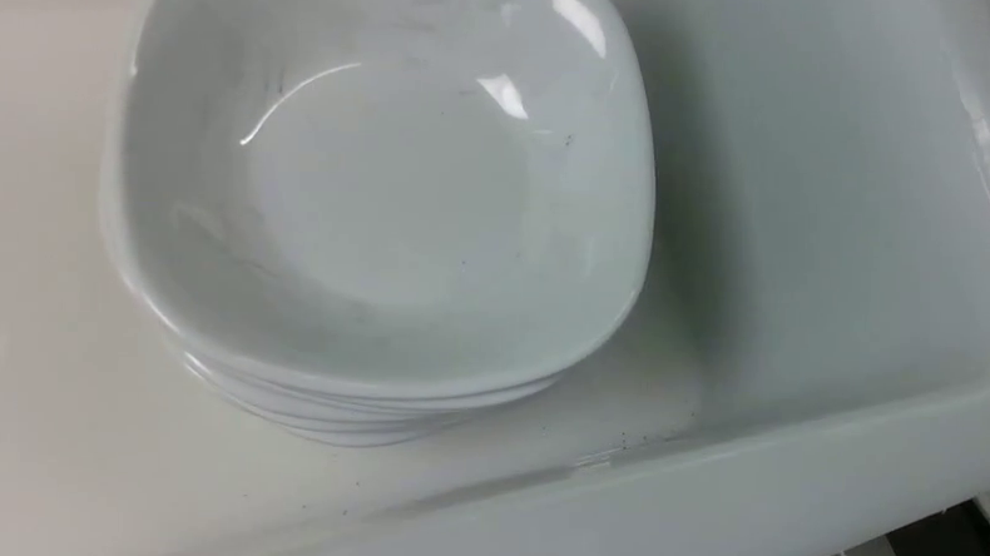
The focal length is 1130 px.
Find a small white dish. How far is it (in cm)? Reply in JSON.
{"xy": [380, 189], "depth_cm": 28.2}
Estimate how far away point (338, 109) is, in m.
0.285
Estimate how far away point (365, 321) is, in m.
0.267
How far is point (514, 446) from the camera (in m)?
0.330
